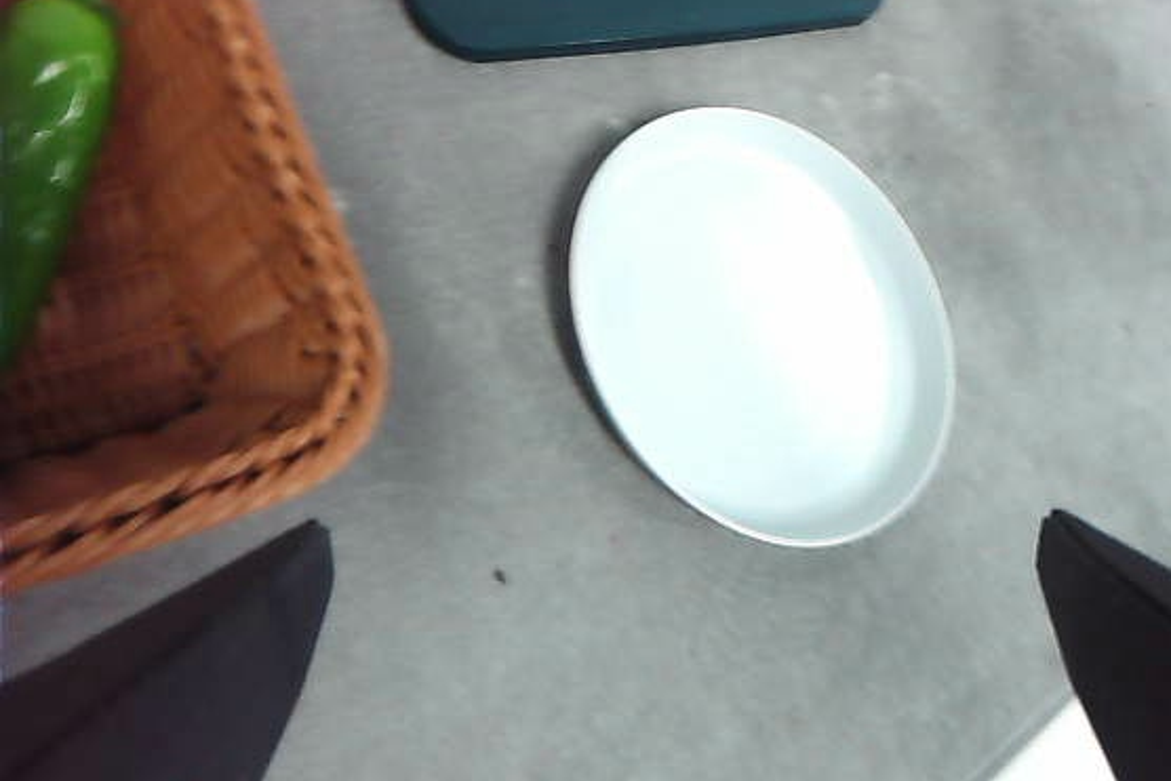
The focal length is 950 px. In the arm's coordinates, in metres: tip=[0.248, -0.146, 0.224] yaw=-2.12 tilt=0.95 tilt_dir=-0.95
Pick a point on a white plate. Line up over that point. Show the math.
White plate: at (761, 312)
Where the gripper would land: (366, 706)
Error right in the picture ≈ 0.139 m
Error up in the picture ≈ 0.160 m
Picture right, in the arm's axes = (cos(yaw), sin(yaw)) = (cos(-2.12), sin(-2.12)) = (-0.522, -0.853)
Picture up, in the arm's axes = (-sin(yaw), cos(yaw)) = (0.853, -0.522)
Move = error right · picture right + error up · picture up = 0.139 · (-0.522, -0.853) + 0.160 · (0.853, -0.522) = (0.064, -0.202) m
New position = tip + move = (0.248, -0.146) + (0.064, -0.202) = (0.312, -0.348) m
Distance to move = √(0.064² + (-0.202)²) = 0.212 m
Lined up already (within 0.02 m)? 0.212 ≥ 0.02, so no
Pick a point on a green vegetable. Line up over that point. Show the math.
Green vegetable: at (57, 36)
Where the gripper would land: (366, 706)
Error right in the picture ≈ -0.117 m
Error up in the picture ≈ 0.157 m
Picture right, in the arm's axes = (cos(yaw), sin(yaw)) = (cos(-2.12), sin(-2.12)) = (-0.522, -0.853)
Picture up, in the arm's axes = (-sin(yaw), cos(yaw)) = (0.853, -0.522)
Move = error right · picture right + error up · picture up = -0.117 · (-0.522, -0.853) + 0.157 · (0.853, -0.522) = (0.195, 0.018) m
New position = tip + move = (0.248, -0.146) + (0.195, 0.018) = (0.443, -0.128) m
Distance to move = √(0.195² + 0.018²) = 0.196 m
Lined up already (within 0.02 m)? 0.196 ≥ 0.02, so no
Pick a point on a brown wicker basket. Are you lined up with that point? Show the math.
Brown wicker basket: at (199, 375)
Where the gripper would land: (366, 706)
Error right in the picture ≈ -0.064 m
Error up in the picture ≈ 0.086 m
Picture right, in the arm's axes = (cos(yaw), sin(yaw)) = (cos(-2.12), sin(-2.12)) = (-0.522, -0.853)
Picture up, in the arm's axes = (-sin(yaw), cos(yaw)) = (0.853, -0.522)
Move = error right · picture right + error up · picture up = -0.064 · (-0.522, -0.853) + 0.086 · (0.853, -0.522) = (0.107, 0.010) m
New position = tip + move = (0.248, -0.146) + (0.107, 0.010) = (0.355, -0.136) m
Distance to move = √(0.107² + 0.010²) = 0.107 m
Lined up (within 0.02 m)? 0.107 ≥ 0.02, so no
